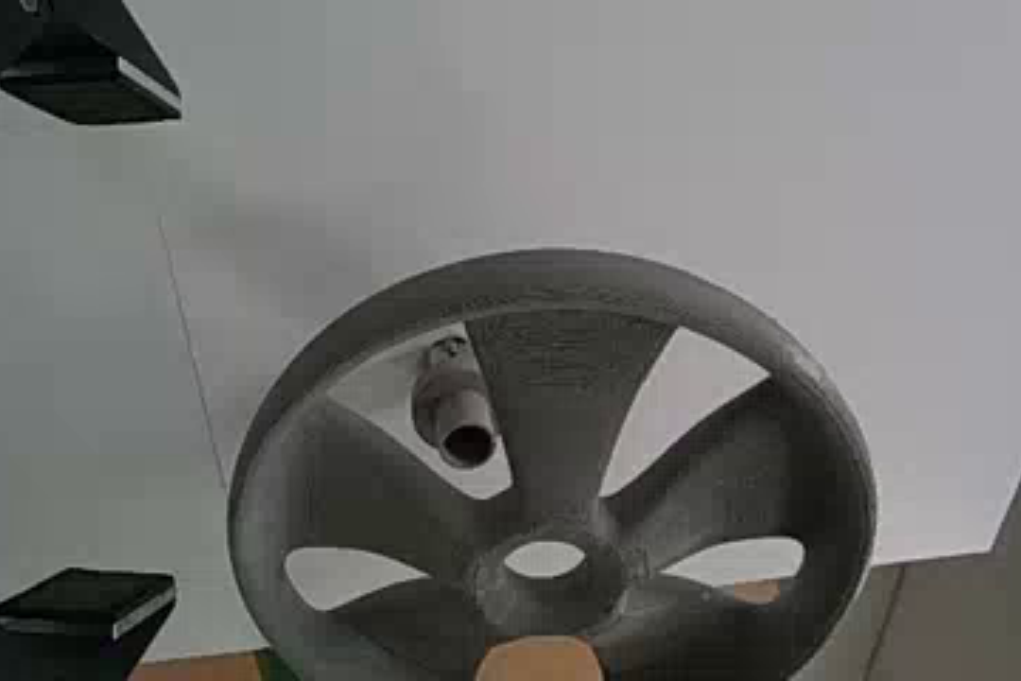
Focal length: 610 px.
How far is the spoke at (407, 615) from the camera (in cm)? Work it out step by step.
True size ≈ 7.1 cm
Edge pixels: (364, 596), (486, 650)
Apparent size = √((486 − 364)² + (650 − 596)²) = 133 px
Distance from the camera = focal length × true size ÷ apparent size = 610 × 7.1 ÷ 133 = 32.6 cm
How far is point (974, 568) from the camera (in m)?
1.667
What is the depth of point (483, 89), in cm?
40.7
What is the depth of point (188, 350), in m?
0.459
